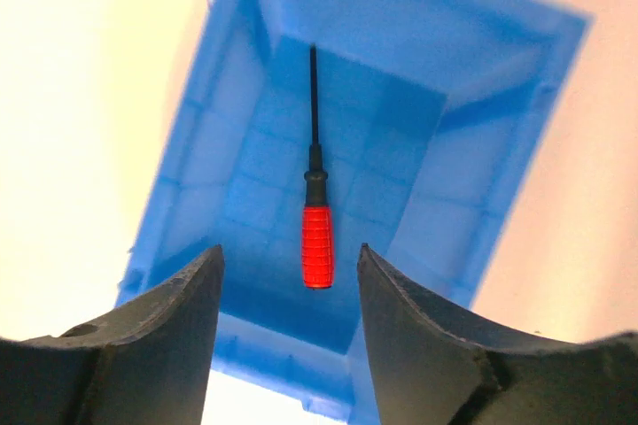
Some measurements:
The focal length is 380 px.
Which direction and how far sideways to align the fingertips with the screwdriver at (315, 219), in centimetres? right by 1.6
